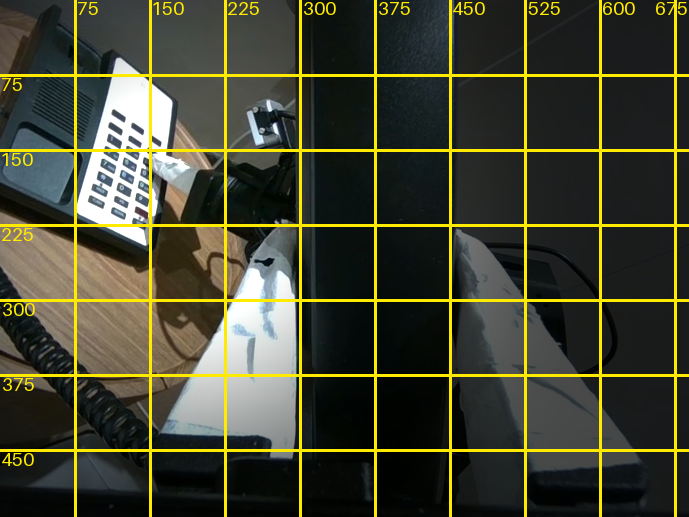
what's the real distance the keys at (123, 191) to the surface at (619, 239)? around 88.8cm
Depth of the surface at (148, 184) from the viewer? around 47.5cm
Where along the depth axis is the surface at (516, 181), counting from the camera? around 102.1cm
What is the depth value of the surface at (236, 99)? around 88.9cm
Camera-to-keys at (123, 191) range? around 44.7cm
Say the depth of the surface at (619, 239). around 92.1cm
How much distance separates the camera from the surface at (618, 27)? around 94.3cm
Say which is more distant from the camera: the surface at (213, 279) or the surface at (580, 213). the surface at (580, 213)
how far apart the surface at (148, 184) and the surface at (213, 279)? around 14.1cm
